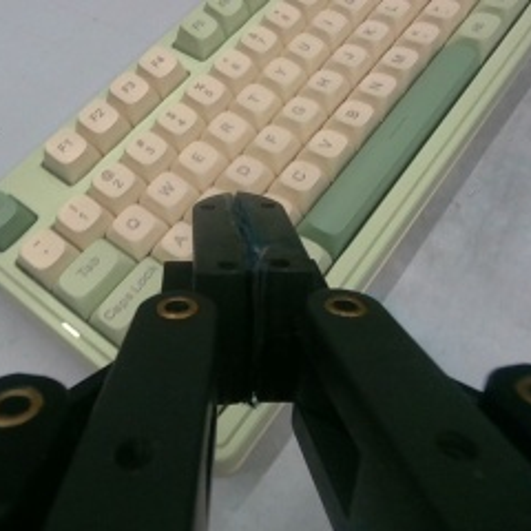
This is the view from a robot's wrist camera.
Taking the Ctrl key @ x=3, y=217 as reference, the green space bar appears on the right side in the photo.
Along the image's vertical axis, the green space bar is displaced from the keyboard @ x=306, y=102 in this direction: down.
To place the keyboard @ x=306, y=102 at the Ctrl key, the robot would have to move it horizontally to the left in the image.
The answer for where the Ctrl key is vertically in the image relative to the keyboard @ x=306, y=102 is down.
